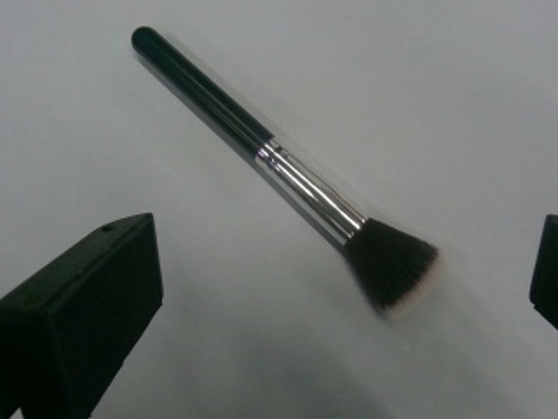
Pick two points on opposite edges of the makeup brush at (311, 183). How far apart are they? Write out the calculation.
True size ≈ 13.0 cm
Edges: (181, 52), (421, 293)
Size in the image = sqrt((421 - 181)^2 + (293 - 52)^2) = 340 px
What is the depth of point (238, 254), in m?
0.14
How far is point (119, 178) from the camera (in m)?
0.15
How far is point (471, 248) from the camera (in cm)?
14.2
